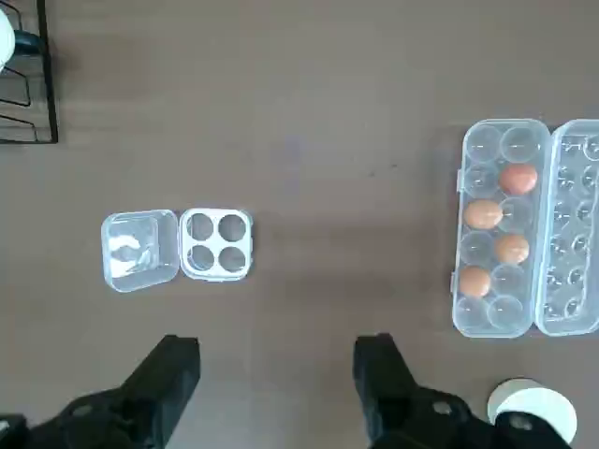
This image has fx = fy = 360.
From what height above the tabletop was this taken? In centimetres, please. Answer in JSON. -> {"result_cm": 53.4}
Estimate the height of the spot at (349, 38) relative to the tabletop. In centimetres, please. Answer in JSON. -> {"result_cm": 0.0}
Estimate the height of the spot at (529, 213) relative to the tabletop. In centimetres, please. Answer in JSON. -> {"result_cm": 2.1}
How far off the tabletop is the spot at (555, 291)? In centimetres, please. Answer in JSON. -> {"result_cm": 1.9}
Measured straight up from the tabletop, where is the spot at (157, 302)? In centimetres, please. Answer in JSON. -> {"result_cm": 0.0}
